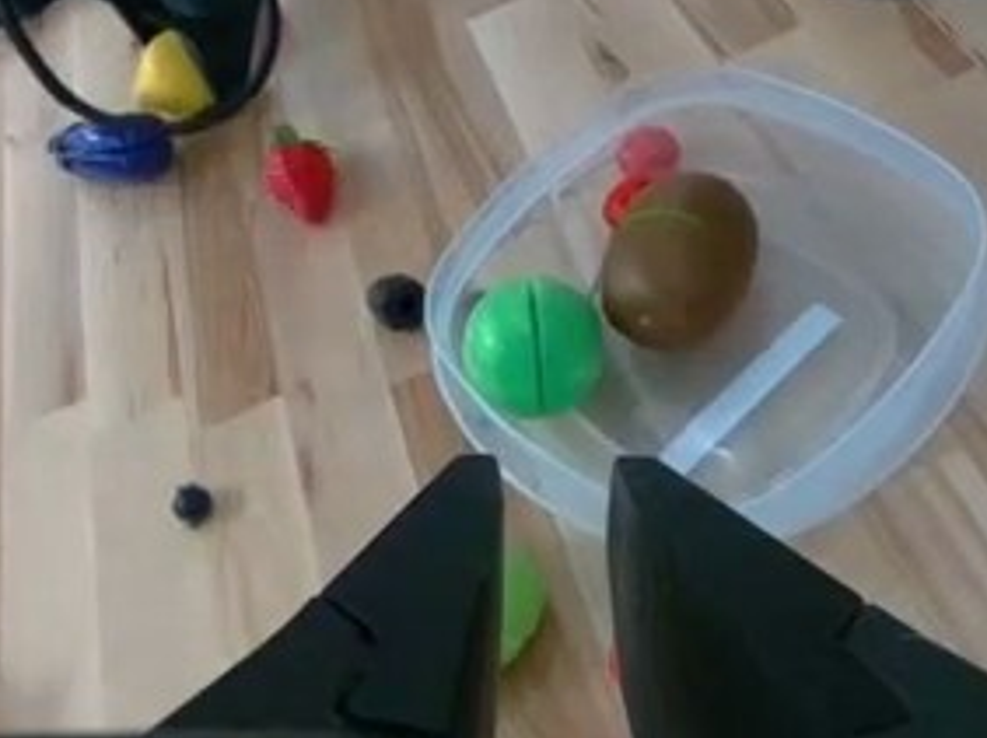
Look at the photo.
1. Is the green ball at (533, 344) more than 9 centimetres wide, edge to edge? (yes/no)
no
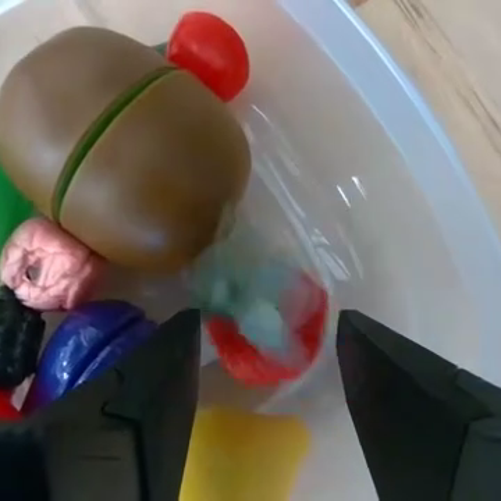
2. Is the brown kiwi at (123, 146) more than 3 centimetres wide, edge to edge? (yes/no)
yes
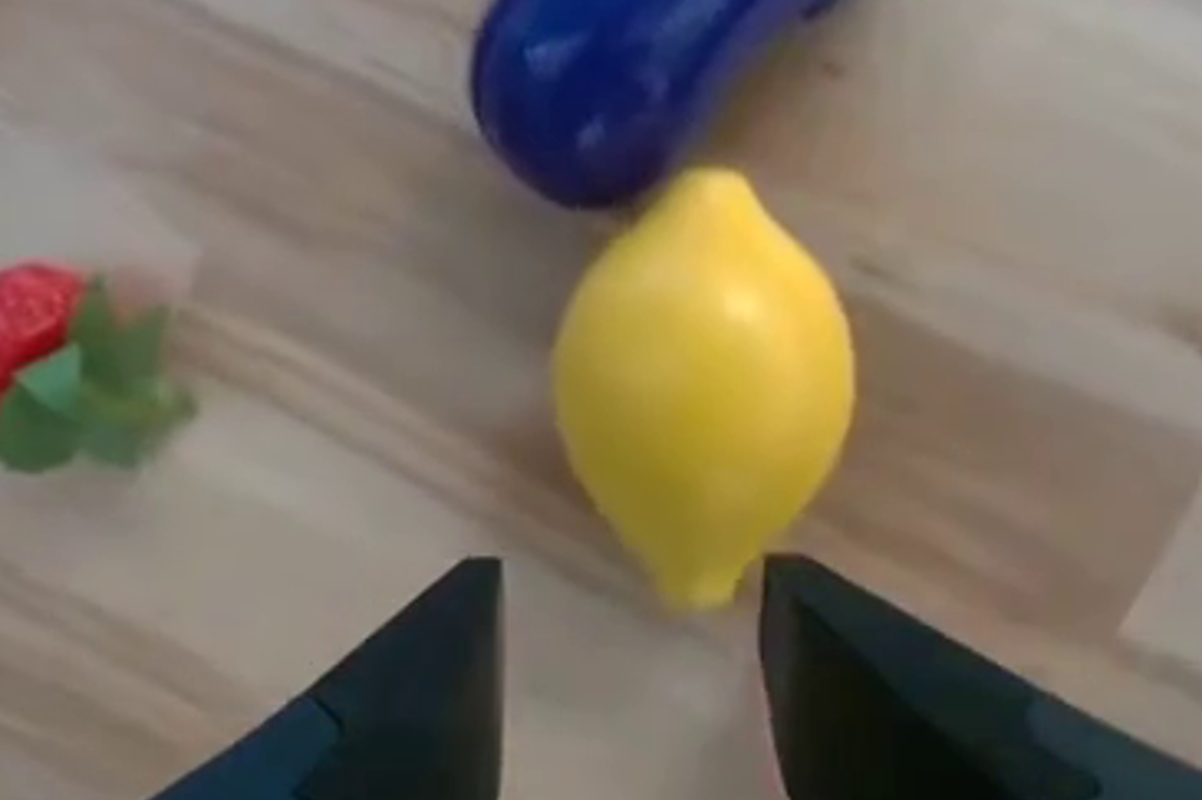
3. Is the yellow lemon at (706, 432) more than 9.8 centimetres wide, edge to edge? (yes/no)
no
